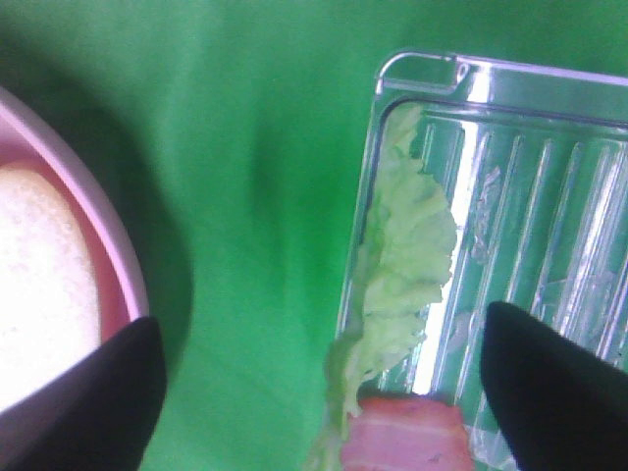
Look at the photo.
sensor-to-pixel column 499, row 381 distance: 11.1cm.
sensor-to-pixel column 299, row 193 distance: 18.6cm.
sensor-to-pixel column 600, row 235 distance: 19.1cm.
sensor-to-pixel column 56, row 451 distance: 7.4cm.
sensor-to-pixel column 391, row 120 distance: 17.7cm.
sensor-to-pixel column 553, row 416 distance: 9.0cm.
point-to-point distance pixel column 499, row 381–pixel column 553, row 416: 2.1cm.
